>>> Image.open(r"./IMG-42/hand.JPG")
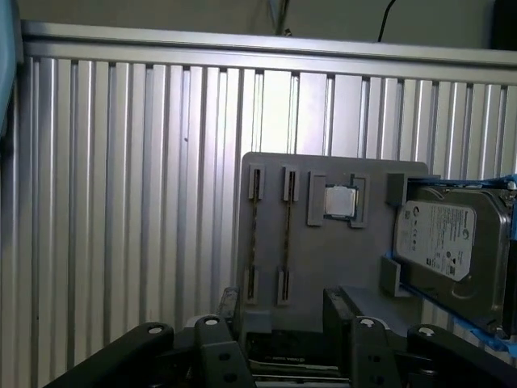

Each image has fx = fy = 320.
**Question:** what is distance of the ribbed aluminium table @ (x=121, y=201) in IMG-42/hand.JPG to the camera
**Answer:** Roughly 348 millimetres.

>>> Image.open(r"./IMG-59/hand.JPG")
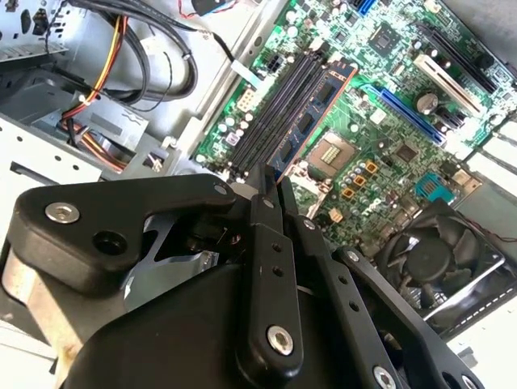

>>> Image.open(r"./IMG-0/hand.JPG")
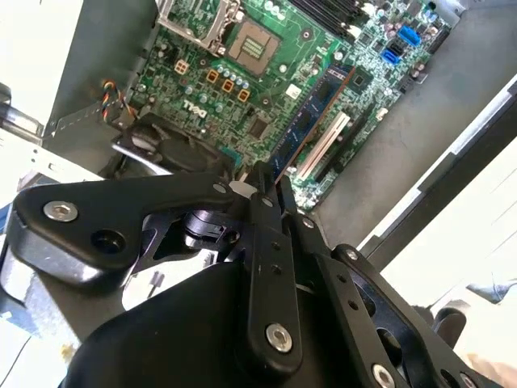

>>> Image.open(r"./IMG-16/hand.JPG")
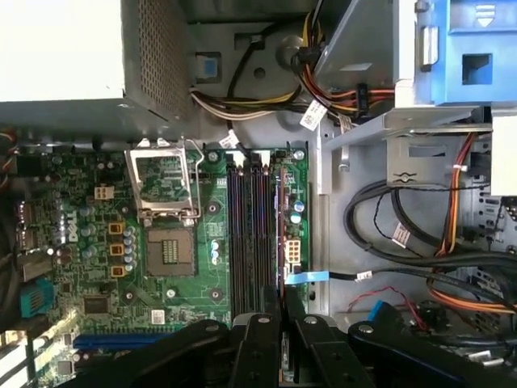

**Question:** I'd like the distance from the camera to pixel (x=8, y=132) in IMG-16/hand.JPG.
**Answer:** The camera is 198 millimetres from pixel (x=8, y=132) in IMG-16/hand.JPG.

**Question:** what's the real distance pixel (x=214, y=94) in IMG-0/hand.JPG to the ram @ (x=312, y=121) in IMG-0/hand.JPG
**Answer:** Around 218 millimetres.

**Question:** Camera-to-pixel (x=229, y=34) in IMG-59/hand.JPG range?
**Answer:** 289 millimetres from the camera.

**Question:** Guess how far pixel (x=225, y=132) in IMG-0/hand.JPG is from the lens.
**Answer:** It's 357 millimetres away.

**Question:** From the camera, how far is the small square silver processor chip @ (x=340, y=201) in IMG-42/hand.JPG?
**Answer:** Roughly 341 millimetres from the viewpoint.

